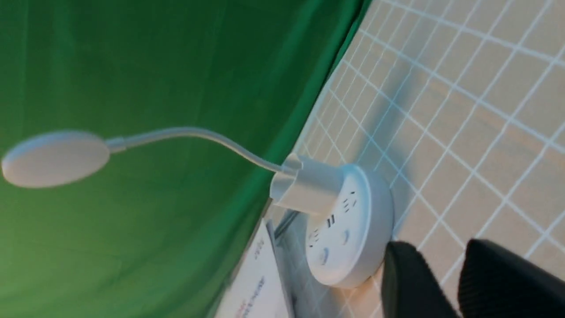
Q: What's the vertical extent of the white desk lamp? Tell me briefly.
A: It's 32.9 centimetres tall.
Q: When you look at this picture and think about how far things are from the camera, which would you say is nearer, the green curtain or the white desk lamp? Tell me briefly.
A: The white desk lamp is in front.
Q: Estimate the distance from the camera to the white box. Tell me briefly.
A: Somewhere near 55.5 centimetres.
